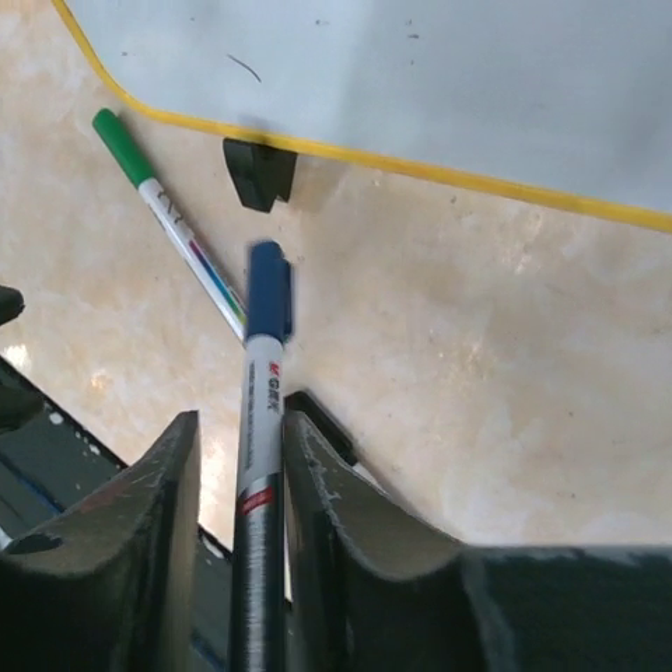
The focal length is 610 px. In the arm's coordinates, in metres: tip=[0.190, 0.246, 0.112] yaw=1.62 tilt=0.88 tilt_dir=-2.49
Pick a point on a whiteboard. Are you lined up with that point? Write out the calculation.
Whiteboard: at (667, 105)
Spot straight below the gripper: (398, 355)
Gap right in the image ≈ 0.080 m
Gap up in the image ≈ 0.074 m
Image right, in the arm's axes = (cos(yaw), sin(yaw)) = (cos(1.62), sin(1.62)) = (-0.049, 0.999)
Image up, in the arm's axes = (-sin(yaw), cos(yaw)) = (-0.999, -0.049)
Move = gap right × image right + gap up × image up = 0.080 × (-0.049, 0.999) + 0.074 × (-0.999, -0.049) = (-0.078, 0.076) m
Target = tip + move = (0.190, 0.246) + (-0.078, 0.076) = (0.112, 0.322) m
Length of the move = √((-0.078)² + 0.076²) = 0.109 m
Lined up (within 0.02 m)? 0.109 ≥ 0.02, so no
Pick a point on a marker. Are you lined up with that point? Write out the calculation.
Marker: at (114, 133)
Spot straight below the gripper: (398, 355)
Gap right in the image ≈ -0.135 m
Gap up in the image ≈ 0.091 m
Image right, in the arm's axes = (cos(yaw), sin(yaw)) = (cos(1.62), sin(1.62)) = (-0.049, 0.999)
Image up, in the arm's axes = (-sin(yaw), cos(yaw)) = (-0.999, -0.049)
Move = gap right × image right + gap up × image up = -0.135 × (-0.049, 0.999) + 0.091 × (-0.999, -0.049) = (-0.084, -0.139) m
Target = tip + move = (0.190, 0.246) + (-0.084, -0.139) = (0.106, 0.107) m
Length of the move = √((-0.084)² + (-0.139)²) = 0.162 m
Lined up (within 0.02 m)? 0.162 ≥ 0.02, so no
